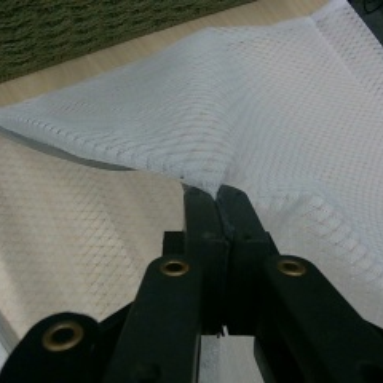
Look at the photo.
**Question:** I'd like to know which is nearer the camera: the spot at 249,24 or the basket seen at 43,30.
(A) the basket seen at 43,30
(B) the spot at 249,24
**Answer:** (A)

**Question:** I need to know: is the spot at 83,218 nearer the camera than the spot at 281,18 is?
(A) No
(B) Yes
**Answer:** (B)

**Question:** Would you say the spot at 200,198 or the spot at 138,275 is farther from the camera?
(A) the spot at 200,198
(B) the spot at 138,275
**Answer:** (B)

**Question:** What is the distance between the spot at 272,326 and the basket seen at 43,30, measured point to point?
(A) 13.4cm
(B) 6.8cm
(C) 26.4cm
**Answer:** (C)

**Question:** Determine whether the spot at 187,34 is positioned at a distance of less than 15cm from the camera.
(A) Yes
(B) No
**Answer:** (B)

